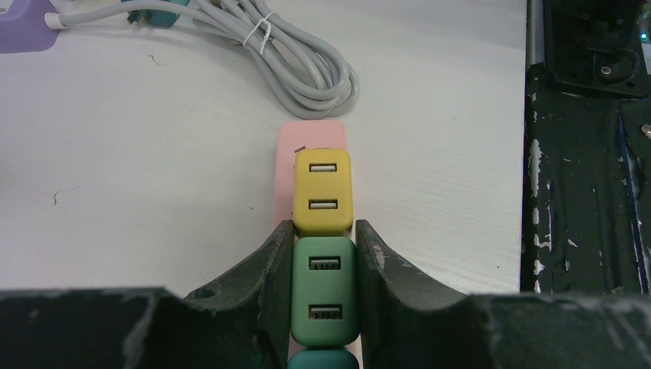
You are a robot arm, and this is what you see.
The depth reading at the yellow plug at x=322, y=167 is 15 centimetres.
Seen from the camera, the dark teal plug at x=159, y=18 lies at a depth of 30 centimetres.
